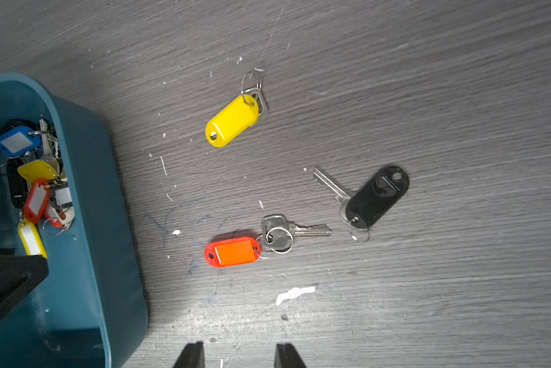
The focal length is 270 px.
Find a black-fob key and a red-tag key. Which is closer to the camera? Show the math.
Black-fob key: pixel (375, 201), depth ≈ 19.6 cm
Red-tag key: pixel (232, 253), depth ≈ 22.8 cm
Depths: 19.6 < 22.8
Closer: black-fob key
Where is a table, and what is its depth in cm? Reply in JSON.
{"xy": [460, 37], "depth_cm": 17.6}
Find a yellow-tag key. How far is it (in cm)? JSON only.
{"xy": [232, 121], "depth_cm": 21.5}
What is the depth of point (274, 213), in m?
0.221
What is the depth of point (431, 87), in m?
0.182
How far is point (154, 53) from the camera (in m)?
0.241
